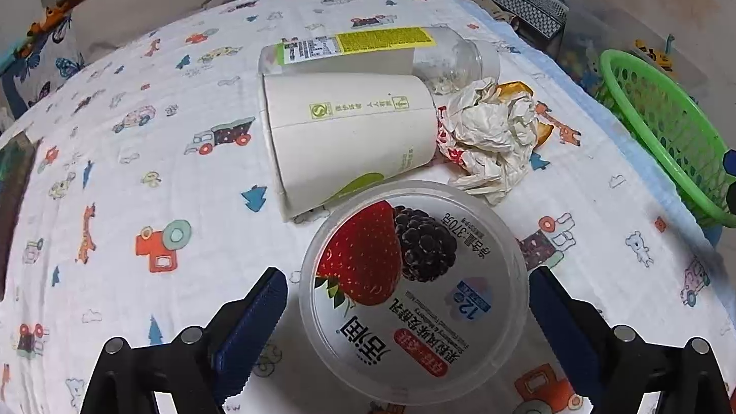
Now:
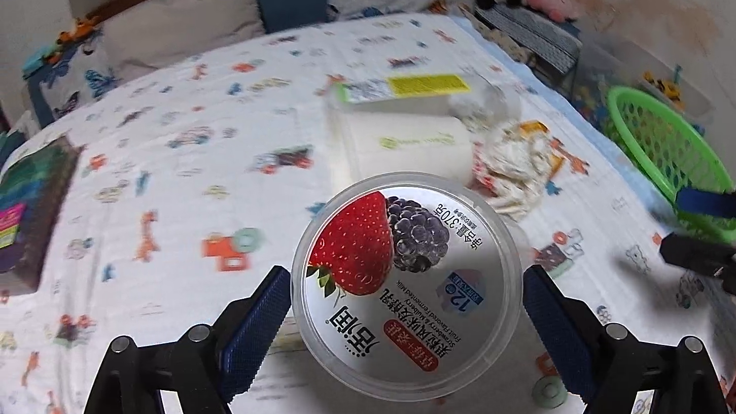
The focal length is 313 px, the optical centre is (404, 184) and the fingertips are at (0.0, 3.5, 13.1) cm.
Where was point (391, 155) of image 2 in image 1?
[324, 124]
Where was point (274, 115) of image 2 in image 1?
[219, 87]
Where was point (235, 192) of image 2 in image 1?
[170, 178]
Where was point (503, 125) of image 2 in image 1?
[477, 84]
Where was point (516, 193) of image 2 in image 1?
[491, 170]
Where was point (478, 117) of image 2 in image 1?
[449, 78]
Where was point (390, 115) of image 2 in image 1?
[332, 76]
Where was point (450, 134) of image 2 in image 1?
[405, 97]
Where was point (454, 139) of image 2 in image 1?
[410, 102]
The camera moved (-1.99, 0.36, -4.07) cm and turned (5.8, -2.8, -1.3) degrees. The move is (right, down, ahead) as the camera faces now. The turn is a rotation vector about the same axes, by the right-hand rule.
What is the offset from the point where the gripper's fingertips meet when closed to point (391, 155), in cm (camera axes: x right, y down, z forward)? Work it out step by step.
In image 1: (324, 124)
Lens distortion: small
Without the rotation = (324, 124) rotated by (-5.8, 2.8, 1.3) degrees = (342, 155)
Shift in x = 342 − 391 = -49 px
Pixels from centre = 342 − 404 = -62 px
Depth = (focal length × move right − pixels from centre × move ahead) / shift = (313 × (-1.99) − (-62) × (-4.07)) / (-49) = (-622.87 − 252.34) / (-49) = -875.21 / (-49) = 17.9 cm
Right of the camera = (x − centre x) × depth / focal length = (391 − 404) × 17.9 / 313 = -0.7 cm
Down from the camera = (y − centre y) × depth / focal length = (155 − 184) × 17.9 / 313 = -1.7 cm
Offset = (right, down, depth) − fingertips = (-0.7, -1.7, 17.9) − (0.0, 3.5, 13.1) = (-0.7, -5.2, 4.8) cm
Would closing now pinch that exact spot? no
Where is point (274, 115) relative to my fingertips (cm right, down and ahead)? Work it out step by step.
In image 1: (219, 87)
Lens distortion: too large to triangulate
Estimated depth ≈ 28.4 cm
Right of the camera ≈ -12.8 cm
Down from the camera ≈ -6.7 cm
Offset = (right, down, depth) − fingertips = (-12.8, -6.7, 28.4) − (0.0, 3.5, 13.1) = (-12.8, -10.2, 15.3) cm
Would closing now pinch that exact spot? no
